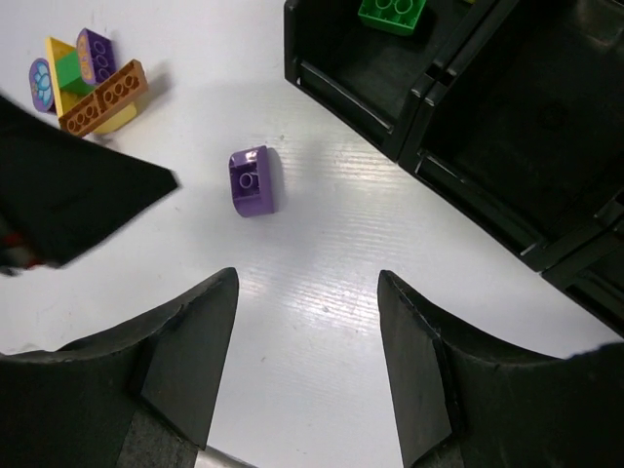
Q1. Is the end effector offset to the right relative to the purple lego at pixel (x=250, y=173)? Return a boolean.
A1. true

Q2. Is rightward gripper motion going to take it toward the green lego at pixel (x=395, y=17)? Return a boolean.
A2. true

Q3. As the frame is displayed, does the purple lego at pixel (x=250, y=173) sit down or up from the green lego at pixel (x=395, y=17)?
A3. down

